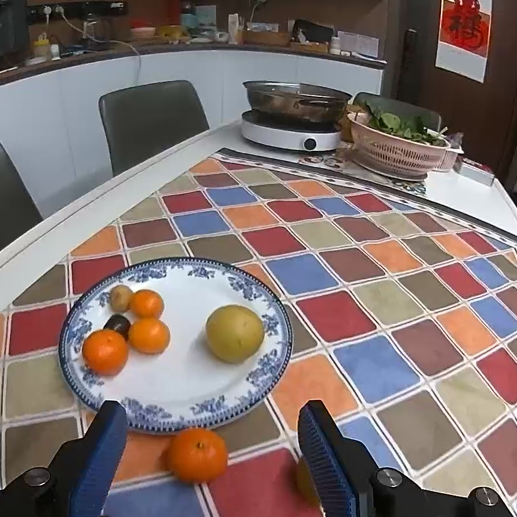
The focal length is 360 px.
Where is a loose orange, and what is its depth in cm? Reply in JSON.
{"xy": [196, 456], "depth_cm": 22.0}
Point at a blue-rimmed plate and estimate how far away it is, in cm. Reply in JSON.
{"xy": [176, 423], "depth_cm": 25.7}
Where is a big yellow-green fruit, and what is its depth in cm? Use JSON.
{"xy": [234, 333], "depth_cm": 28.6}
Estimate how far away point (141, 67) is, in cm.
116.3
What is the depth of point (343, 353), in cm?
32.2
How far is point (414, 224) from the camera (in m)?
0.517
